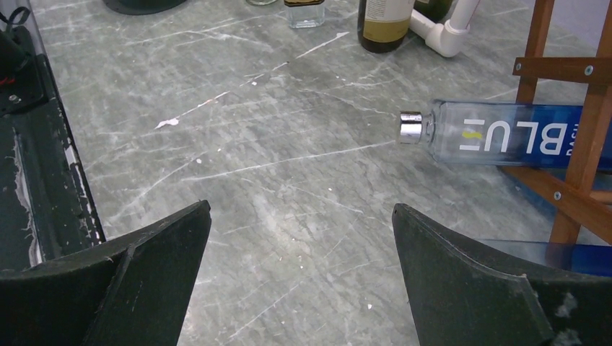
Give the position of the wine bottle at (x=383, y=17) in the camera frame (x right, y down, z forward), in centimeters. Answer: [9.7, -20.7, 41.9]
